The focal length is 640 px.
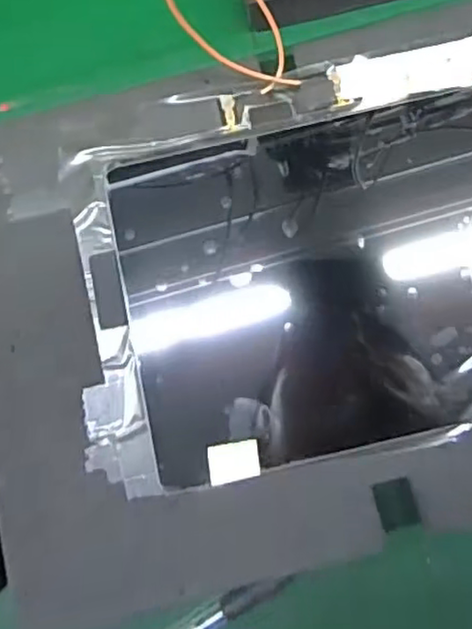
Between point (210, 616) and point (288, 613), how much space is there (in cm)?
3.9

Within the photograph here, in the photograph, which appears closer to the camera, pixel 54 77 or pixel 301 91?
pixel 301 91

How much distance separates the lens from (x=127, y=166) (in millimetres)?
343

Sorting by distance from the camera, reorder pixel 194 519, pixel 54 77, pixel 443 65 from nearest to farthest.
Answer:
pixel 443 65 < pixel 194 519 < pixel 54 77

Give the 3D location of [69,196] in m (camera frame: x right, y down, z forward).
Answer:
(-0.090, -0.066, 0.351)

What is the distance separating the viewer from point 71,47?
0.390 meters

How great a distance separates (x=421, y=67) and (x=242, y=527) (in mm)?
253

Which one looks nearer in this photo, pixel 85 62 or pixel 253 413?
pixel 253 413

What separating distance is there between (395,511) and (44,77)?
0.326m

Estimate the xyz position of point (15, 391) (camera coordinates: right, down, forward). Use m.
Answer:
(-0.111, 0.034, 0.357)

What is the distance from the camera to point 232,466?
1.115 ft

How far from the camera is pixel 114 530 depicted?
14.14 inches

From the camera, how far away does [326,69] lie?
333mm

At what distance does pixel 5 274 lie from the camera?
14.00 inches

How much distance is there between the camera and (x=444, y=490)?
1.113 ft

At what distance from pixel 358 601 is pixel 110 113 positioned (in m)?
0.286

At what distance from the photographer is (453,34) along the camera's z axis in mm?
327

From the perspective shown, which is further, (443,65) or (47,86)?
(47,86)

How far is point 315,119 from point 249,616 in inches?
10.15

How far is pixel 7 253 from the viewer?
1.165ft

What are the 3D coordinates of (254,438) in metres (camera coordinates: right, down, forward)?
(0.011, 0.057, 0.339)

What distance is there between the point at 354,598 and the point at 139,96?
0.937 feet

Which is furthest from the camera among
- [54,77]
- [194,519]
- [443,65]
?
[54,77]
